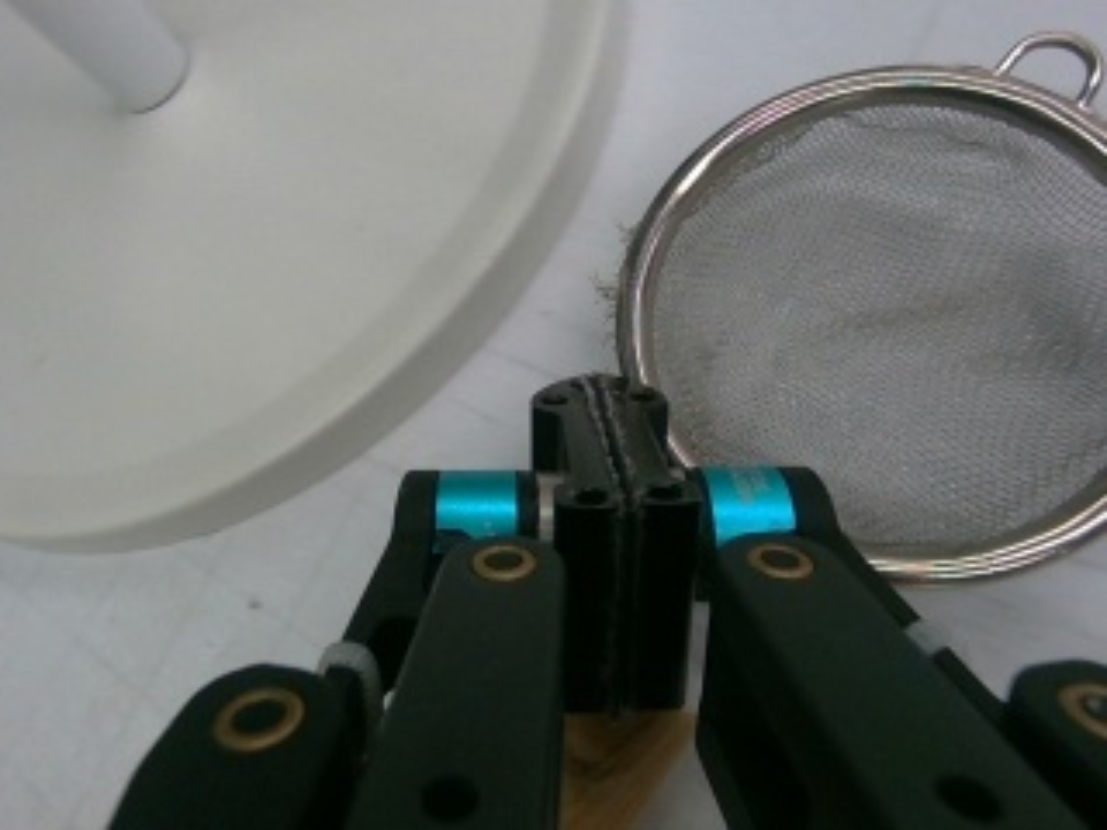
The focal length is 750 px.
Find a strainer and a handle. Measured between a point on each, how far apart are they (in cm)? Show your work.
Strainer: at (915, 299), depth ≈ 10.8 cm
Handle: at (1067, 43), depth ≈ 10.9 cm
Gap in the image plane ≈ 4.4 cm
Depth gap = 10.9 - 10.8 = 0.1 cm
Distance = √(gap in the image plane² + depth gap²) = √(4.4² + 0.1²) = 4.4 cm
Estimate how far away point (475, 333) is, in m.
0.128
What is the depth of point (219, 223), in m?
0.144
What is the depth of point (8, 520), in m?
0.137
